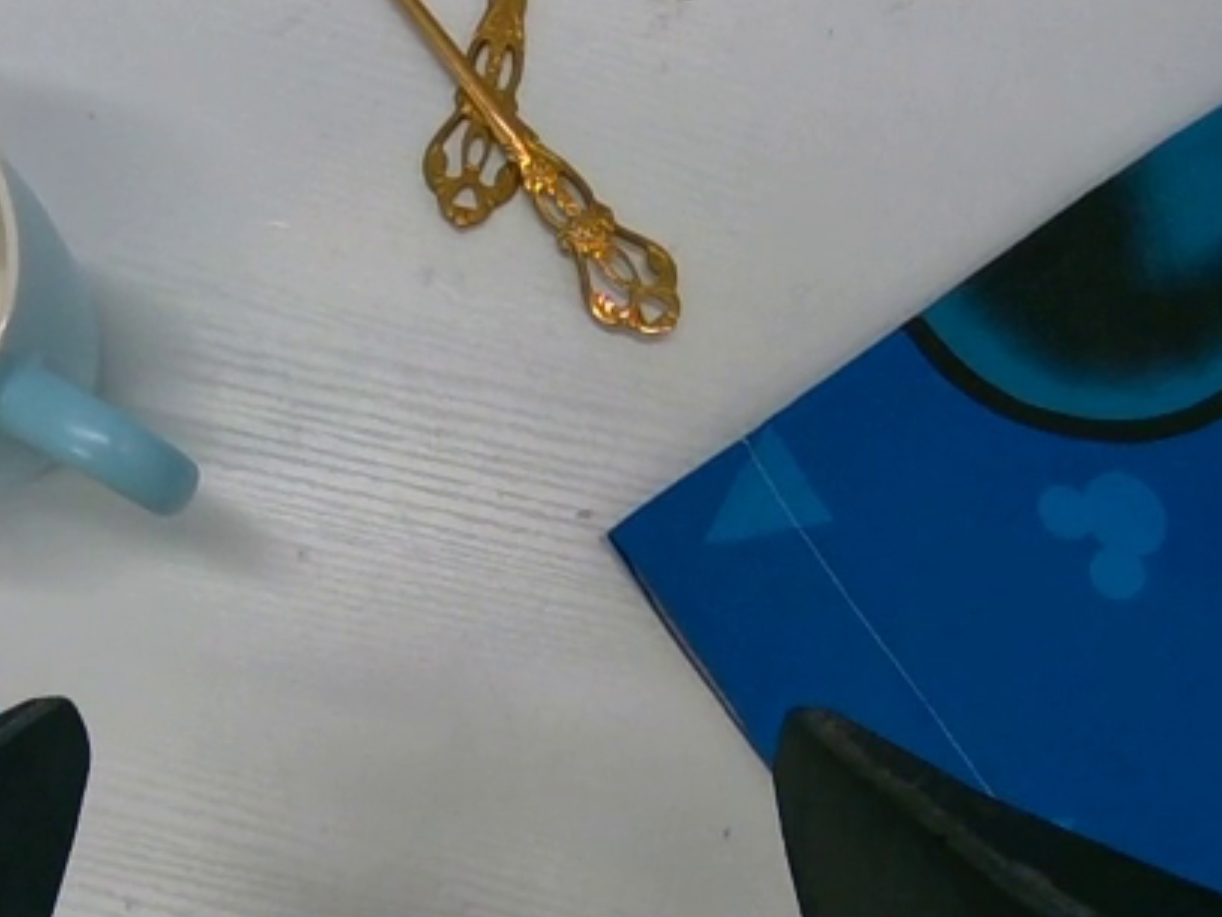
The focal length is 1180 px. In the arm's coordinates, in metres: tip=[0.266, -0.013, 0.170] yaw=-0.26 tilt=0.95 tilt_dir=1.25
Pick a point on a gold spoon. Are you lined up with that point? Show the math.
Gold spoon: at (621, 274)
Spot straight below the gripper: (401, 696)
Offset right in the image: about 0.057 m
Offset up in the image: about 0.111 m
Image right, in the arm's axes = (cos(yaw), sin(yaw)) = (cos(-0.26), sin(-0.26)) = (0.966, -0.257)
Image up, in the arm's axes = (-sin(yaw), cos(yaw)) = (0.257, 0.966)
Move = offset right * image right + offset up * image up = 0.057 * (0.966, -0.257) + 0.111 * (0.257, 0.966) = (0.084, 0.093) m
Goal = tip + move = (0.266, -0.013) + (0.084, 0.093) = (0.350, 0.080) m
Length of the move = sqrt(0.084^2 + 0.093^2) = 0.125 m
Lined up (within 0.02 m)? 0.125 >= 0.02, so no
